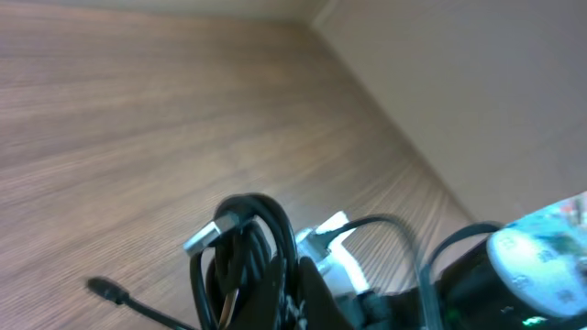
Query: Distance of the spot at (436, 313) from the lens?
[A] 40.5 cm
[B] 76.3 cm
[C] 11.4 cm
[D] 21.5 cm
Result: D
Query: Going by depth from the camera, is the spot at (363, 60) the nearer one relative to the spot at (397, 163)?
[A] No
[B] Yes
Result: A
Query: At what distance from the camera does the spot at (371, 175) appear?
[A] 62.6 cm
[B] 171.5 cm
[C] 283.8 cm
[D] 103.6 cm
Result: A
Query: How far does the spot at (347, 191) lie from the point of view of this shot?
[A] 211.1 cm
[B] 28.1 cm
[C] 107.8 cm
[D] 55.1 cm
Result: D
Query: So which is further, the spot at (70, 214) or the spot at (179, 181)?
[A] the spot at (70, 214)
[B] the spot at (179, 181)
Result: B
